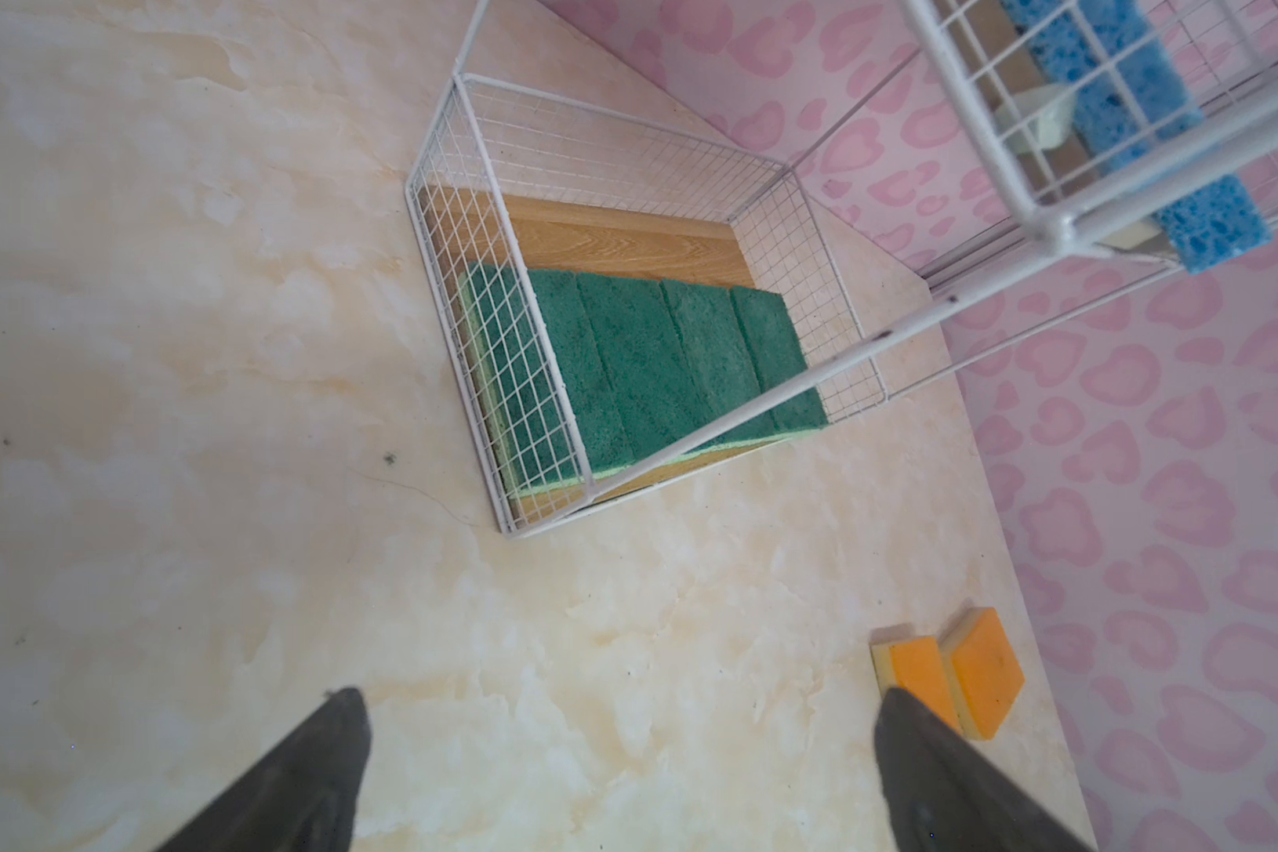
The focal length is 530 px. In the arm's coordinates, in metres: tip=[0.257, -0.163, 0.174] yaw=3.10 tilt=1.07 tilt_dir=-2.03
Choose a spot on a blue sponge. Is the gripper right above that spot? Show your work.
Blue sponge: pixel (1213, 223)
Spot straight below the gripper: (368, 711)
Error right in the image ~ 0.129 m
Error up in the image ~ 0.108 m
Image right, in the arm's axes = (cos(yaw), sin(yaw)) = (cos(3.10), sin(3.10)) = (-0.999, 0.042)
Image up, in the arm's axes = (-sin(yaw), cos(yaw)) = (-0.042, -0.999)
Move = error right * image right + error up * image up = 0.129 * (-0.999, 0.042) + 0.108 * (-0.042, -0.999) = (-0.133, -0.102) m
Target = tip + move = (0.257, -0.163) + (-0.133, -0.102) = (0.124, -0.265) m
Length of the move = sqrt((-0.133)**2 + (-0.102)**2) = 0.168 m
Lined up (within 0.02 m)? 0.168 >= 0.02, so no
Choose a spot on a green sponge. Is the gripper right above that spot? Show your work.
Green sponge: pixel (764, 317)
Spot straight below the gripper: (368, 711)
Error right in the image ~ 0.239 m
Error up in the image ~ 0.258 m
Image right, in the arm's axes = (cos(yaw), sin(yaw)) = (cos(3.10), sin(3.10)) = (-0.999, 0.042)
Image up, in the arm's axes = (-sin(yaw), cos(yaw)) = (-0.042, -0.999)
Move = error right * image right + error up * image up = 0.239 * (-0.999, 0.042) + 0.258 * (-0.042, -0.999) = (-0.250, -0.248) m
Target = tip + move = (0.257, -0.163) + (-0.250, -0.248) = (0.007, -0.411) m
Length of the move = sqrt((-0.250)**2 + (-0.248)**2) = 0.352 m
Lined up (within 0.02 m)? 0.352 >= 0.02, so no
